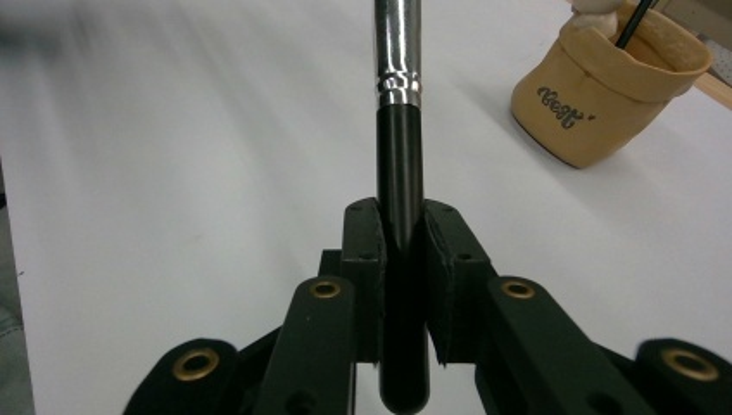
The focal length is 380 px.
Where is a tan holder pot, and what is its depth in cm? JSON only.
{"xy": [598, 89], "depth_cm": 21.2}
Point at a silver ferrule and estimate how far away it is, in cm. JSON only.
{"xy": [397, 23], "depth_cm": 8.6}
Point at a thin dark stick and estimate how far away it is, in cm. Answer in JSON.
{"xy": [639, 18], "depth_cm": 22.6}
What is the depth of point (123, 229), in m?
0.180
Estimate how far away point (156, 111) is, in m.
0.227
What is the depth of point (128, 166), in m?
0.201
